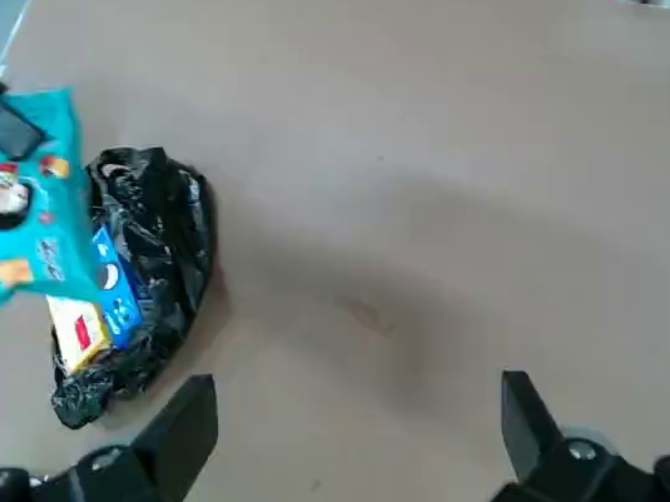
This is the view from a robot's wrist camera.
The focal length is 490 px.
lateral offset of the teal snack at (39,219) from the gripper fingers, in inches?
Left: 9.7 in
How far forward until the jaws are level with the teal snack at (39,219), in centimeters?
Approx. 19.5 cm
